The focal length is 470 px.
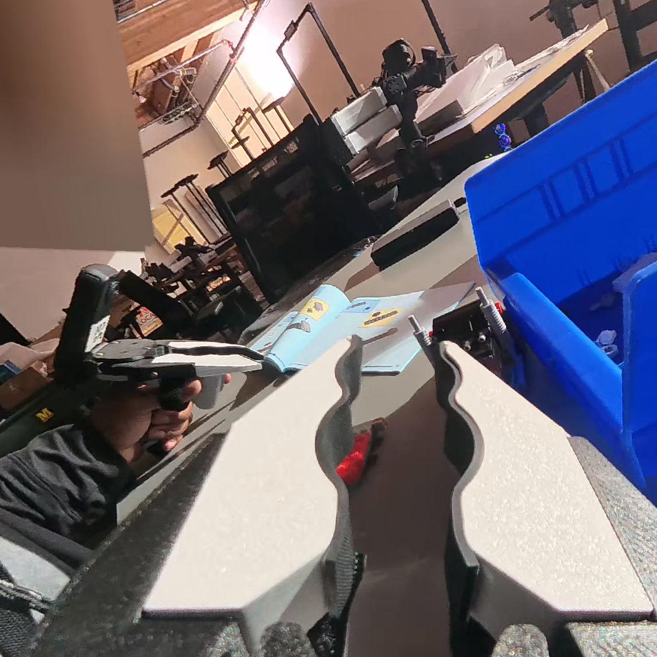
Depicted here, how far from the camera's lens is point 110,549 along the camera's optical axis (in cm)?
7.3

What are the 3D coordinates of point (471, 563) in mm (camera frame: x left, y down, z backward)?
(-22, 36, -64)

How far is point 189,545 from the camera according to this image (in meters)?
0.072

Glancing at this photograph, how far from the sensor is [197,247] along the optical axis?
14.476 feet

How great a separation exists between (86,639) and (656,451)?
5.88 inches

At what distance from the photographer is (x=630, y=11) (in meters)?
2.824

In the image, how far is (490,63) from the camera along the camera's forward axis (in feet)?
5.487

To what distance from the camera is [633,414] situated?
0.120 meters

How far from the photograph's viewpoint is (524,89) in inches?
53.40

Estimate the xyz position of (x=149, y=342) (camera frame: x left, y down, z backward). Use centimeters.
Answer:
(18.5, 2.2, -54.4)

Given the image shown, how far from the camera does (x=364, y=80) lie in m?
5.296

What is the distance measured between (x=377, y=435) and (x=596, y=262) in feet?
0.612

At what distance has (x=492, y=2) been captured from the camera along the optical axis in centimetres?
397.3

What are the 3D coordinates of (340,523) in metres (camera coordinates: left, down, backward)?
(-0.002, 0.032, -0.073)

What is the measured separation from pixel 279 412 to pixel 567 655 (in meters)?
0.069
